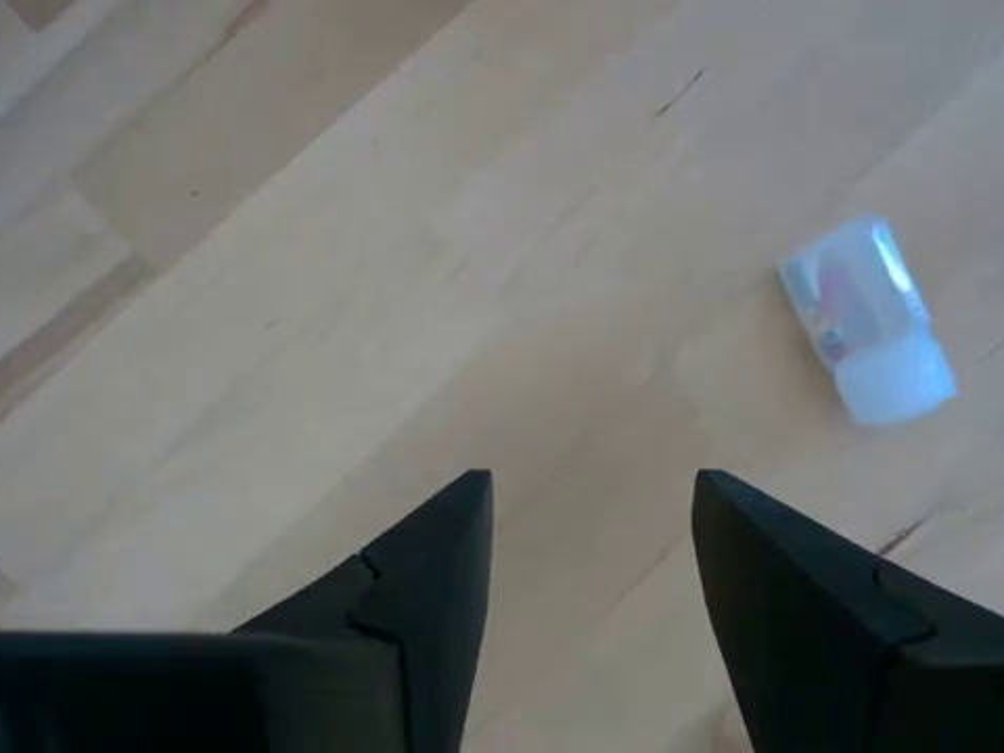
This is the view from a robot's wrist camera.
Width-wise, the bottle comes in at 4 cm.
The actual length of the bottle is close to 7 cm.
